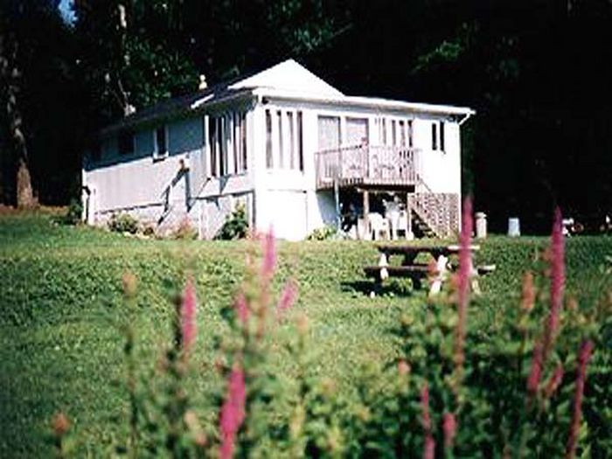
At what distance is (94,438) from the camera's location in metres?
6.45

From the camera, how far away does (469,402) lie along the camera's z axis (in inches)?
146

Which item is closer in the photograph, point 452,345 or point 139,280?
point 452,345

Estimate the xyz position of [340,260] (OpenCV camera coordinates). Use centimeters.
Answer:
(67, 61, 1778)

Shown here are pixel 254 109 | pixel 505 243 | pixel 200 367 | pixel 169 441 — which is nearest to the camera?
pixel 169 441

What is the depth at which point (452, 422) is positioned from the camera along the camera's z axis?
9.04 feet

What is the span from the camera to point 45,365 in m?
9.18

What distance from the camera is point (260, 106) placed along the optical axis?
25484 millimetres

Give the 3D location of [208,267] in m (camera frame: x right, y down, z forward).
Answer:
(-1.63, 0.63, 15.45)

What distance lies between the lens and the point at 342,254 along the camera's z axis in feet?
59.3

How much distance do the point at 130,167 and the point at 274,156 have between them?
27.5 feet

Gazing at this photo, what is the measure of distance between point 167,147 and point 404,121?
7.77m

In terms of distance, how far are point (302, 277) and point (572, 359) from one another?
1268cm

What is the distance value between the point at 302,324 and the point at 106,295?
439 inches

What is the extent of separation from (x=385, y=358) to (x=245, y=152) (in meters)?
17.5

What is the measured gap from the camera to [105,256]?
14992mm

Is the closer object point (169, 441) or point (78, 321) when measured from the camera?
point (169, 441)

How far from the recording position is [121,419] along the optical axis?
445 centimetres

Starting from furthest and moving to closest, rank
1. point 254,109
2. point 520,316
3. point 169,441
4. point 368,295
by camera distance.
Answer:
point 254,109 > point 368,295 > point 520,316 > point 169,441

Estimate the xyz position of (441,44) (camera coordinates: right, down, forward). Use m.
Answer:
(5.79, -7.95, 39.50)

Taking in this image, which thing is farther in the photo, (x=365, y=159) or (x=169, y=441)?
(x=365, y=159)

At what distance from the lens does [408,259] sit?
16.3m

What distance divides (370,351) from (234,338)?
6534 mm
